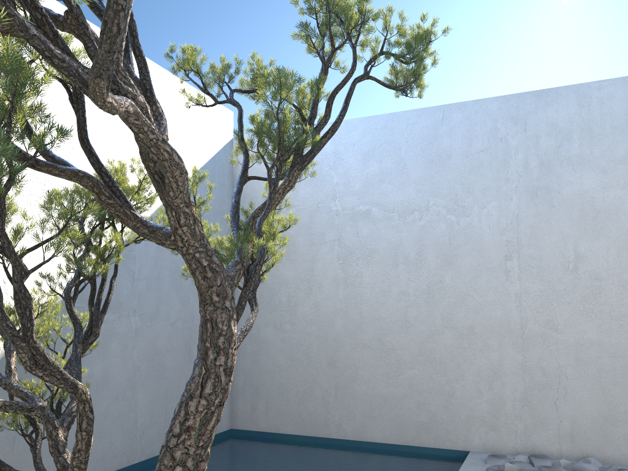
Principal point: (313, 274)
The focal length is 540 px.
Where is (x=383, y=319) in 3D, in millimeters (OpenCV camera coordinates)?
(578, 374, 4507)

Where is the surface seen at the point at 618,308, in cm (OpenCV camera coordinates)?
(215, 24, 383)

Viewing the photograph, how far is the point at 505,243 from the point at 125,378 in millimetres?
2974

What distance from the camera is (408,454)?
4274 mm

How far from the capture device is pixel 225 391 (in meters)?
1.72

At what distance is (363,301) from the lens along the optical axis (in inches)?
180

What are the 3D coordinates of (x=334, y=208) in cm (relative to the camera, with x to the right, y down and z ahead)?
(18, -58, 475)

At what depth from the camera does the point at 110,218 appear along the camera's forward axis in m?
2.61

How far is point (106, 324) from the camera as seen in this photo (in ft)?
12.0

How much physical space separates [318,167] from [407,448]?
2496 millimetres

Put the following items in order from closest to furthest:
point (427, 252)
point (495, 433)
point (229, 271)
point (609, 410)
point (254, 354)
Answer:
1. point (229, 271)
2. point (609, 410)
3. point (495, 433)
4. point (427, 252)
5. point (254, 354)

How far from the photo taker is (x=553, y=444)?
3.94m

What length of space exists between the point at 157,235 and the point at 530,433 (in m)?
3.31

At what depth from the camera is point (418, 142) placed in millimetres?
4480

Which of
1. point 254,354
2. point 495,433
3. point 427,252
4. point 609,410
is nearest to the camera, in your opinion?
point 609,410

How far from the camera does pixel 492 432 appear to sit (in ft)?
13.5

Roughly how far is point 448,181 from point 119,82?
131 inches

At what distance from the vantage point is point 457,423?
13.8ft

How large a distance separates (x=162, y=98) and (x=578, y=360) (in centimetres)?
370

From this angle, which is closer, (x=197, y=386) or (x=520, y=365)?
(x=197, y=386)

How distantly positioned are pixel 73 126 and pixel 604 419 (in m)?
4.09

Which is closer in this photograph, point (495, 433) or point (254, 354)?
point (495, 433)

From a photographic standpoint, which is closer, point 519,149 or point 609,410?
point 609,410
